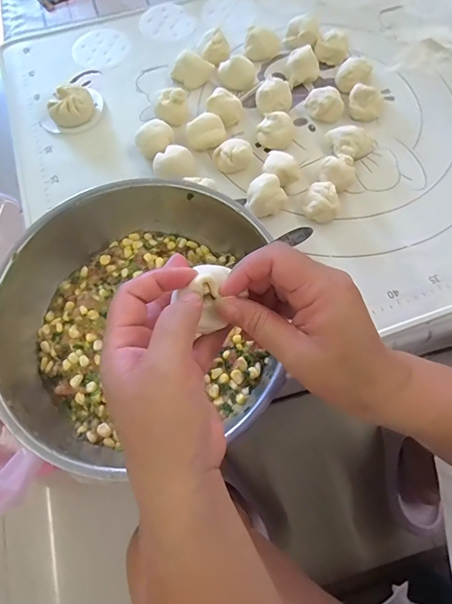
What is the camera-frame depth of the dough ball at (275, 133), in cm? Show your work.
Opposite edges: (275, 111), (275, 150)
Physical span across the line of sight ≈ 5.0 cm
Apparent span = 150 - 111 = 39 px
Focal length ≈ 380 px
Distance from the camera = focal length × physical span / apparent span = 380 × 5.0 / 39 = 48.7 cm
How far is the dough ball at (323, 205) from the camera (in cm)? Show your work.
Opposite edges: (321, 181), (321, 223)
Physical span across the line of sight ≈ 4.9 cm
Apparent span = 223 - 181 = 42 px
Distance from the camera = focal length × physical span / apparent span = 380 × 4.9 / 42 = 44.3 cm
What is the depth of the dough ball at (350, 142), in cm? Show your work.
Opposite edges: (325, 140), (374, 140)
Physical span across the line of sight ≈ 6.1 cm
Apparent span = 374 - 325 = 49 px
Distance from the camera = focal length × physical span / apparent span = 380 × 6.1 / 49 = 47.3 cm
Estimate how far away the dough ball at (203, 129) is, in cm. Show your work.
Opposite edges: (185, 133), (226, 133)
Physical span across the line of sight ≈ 5.2 cm
Apparent span = 226 - 185 = 41 px
Distance from the camera = focal length × physical span / apparent span = 380 × 5.2 / 41 = 48.2 cm
